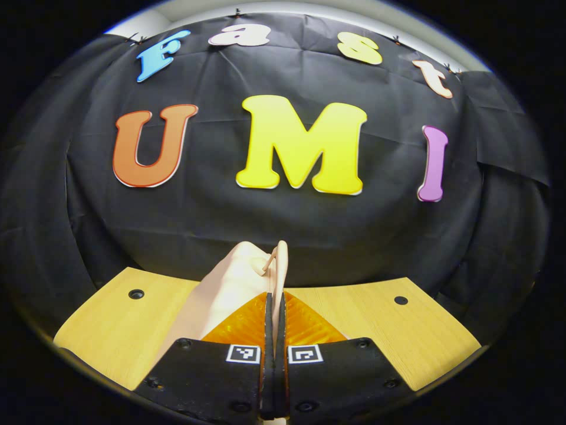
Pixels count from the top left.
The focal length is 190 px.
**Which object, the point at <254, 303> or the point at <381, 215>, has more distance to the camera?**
The point at <381, 215>

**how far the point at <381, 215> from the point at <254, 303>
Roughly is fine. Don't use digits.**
Forty-nine centimetres

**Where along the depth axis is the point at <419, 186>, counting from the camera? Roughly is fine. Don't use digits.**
Forty-nine centimetres

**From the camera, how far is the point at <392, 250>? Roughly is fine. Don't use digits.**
Fifty-three centimetres

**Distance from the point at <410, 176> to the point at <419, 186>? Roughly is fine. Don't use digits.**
Six centimetres

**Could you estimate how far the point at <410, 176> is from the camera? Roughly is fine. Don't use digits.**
Forty-eight centimetres

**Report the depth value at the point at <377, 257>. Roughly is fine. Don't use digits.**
Fifty-three centimetres

